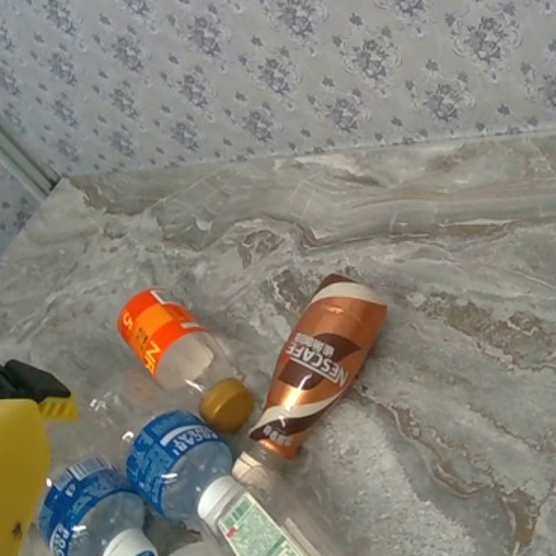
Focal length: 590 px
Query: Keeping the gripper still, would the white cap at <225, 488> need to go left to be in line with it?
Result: No.
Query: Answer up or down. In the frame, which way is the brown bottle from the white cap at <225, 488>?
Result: up
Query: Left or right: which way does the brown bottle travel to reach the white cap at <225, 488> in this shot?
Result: left
